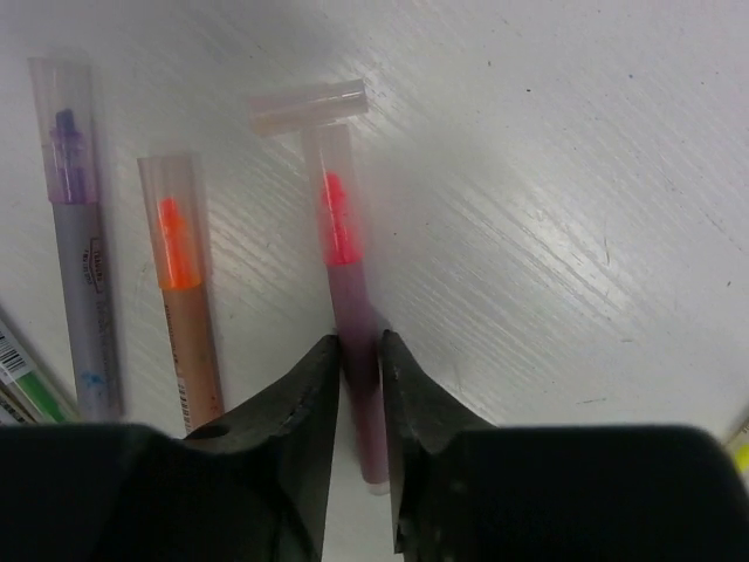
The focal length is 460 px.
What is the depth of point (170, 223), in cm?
13.8
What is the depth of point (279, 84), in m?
0.130
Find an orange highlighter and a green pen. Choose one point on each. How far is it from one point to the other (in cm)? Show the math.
Orange highlighter: pixel (167, 180), depth ≈ 13.6 cm
Green pen: pixel (21, 377), depth ≈ 14.8 cm
Gap across the image ≈ 8.1 cm
Depth gap = 14.8 - 13.6 = 1.2 cm
Straight-line distance = √(gap across the image² + depth gap²) = √(8.1² + 1.2²) = 8.2 cm
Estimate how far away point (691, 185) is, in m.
0.135
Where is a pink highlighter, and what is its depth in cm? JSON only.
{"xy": [310, 110], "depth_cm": 13.1}
